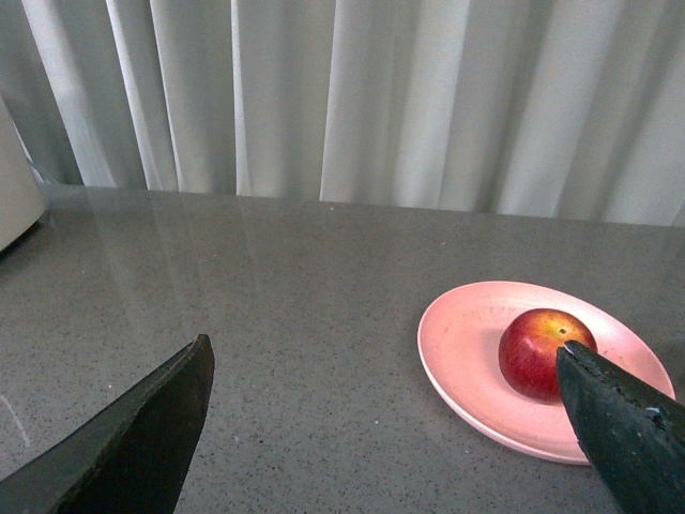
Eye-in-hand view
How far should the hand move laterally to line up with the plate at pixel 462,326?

Estimate: 12 cm to the right.

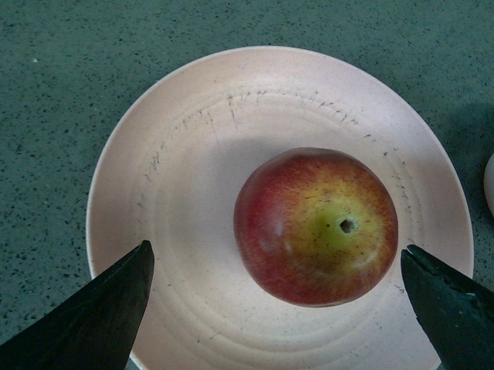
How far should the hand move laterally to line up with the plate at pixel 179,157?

Estimate: 5 cm to the left.

